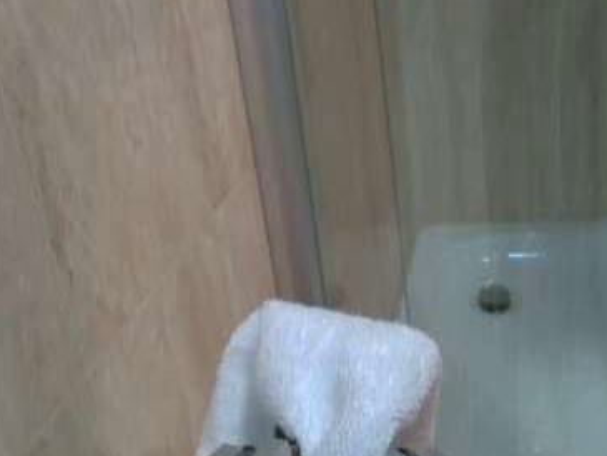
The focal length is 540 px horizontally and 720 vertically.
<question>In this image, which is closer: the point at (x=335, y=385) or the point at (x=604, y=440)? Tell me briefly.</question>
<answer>Going with the point at (x=335, y=385).</answer>
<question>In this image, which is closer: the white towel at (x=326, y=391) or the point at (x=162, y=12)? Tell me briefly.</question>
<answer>Going with the white towel at (x=326, y=391).</answer>
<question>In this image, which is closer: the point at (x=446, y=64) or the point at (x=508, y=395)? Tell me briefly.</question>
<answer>Going with the point at (x=446, y=64).</answer>
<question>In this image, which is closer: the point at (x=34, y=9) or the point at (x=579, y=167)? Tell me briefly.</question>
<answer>Going with the point at (x=34, y=9).</answer>
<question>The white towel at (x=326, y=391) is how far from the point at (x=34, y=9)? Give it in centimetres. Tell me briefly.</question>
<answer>Somewhere around 22.7 cm.</answer>
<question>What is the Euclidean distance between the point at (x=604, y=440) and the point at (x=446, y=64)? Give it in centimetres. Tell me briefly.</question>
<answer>I get 32.5 cm.</answer>
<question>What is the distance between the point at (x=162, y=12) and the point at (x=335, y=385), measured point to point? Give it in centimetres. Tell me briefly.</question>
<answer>Close to 28.3 cm.</answer>
